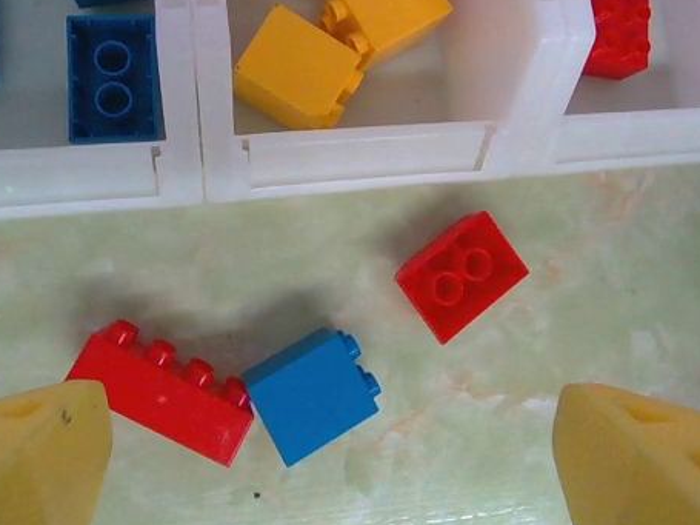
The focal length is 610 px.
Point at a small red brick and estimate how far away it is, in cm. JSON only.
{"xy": [460, 274], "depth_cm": 24.4}
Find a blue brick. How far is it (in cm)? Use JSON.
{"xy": [314, 396], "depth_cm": 21.6}
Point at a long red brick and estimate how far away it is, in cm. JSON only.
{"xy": [160, 391], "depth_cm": 20.8}
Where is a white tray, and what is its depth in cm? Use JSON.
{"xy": [356, 154], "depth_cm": 22.0}
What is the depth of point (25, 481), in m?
0.070
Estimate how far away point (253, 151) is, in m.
0.210
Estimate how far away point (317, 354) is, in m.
0.218
